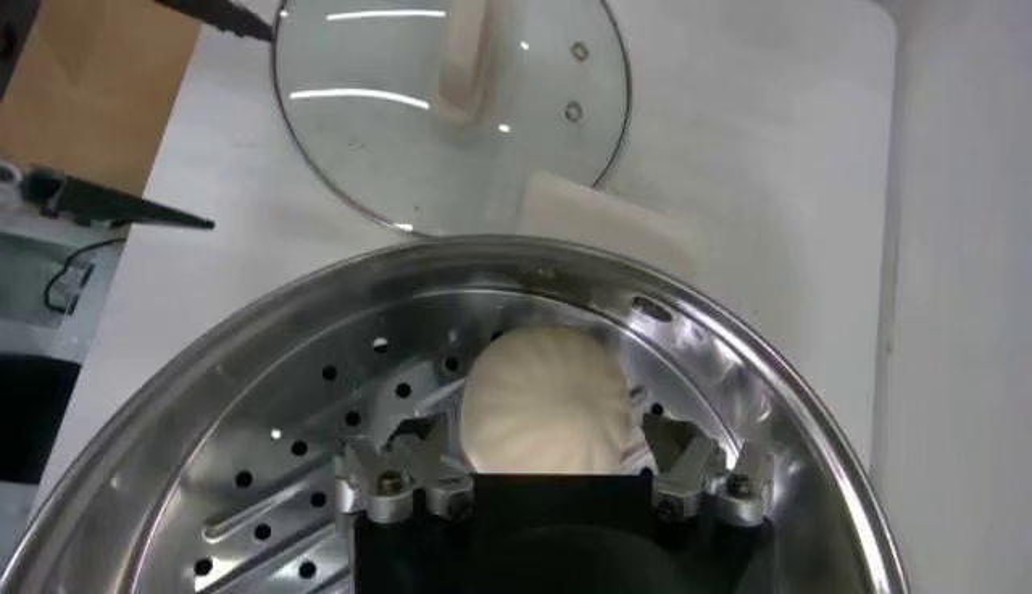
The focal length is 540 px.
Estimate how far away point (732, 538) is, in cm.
13.9
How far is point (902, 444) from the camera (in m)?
0.43
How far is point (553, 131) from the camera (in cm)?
43.5
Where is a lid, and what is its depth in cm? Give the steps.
Pixel: (442, 99)
Edges: (286, 117), (626, 117)
Span in the image = 626 - 286 = 340 px
True span ~ 27.0 cm
Depth = focal length * true span / span in the image = 540 * 27.0 / 340 = 42.9 cm
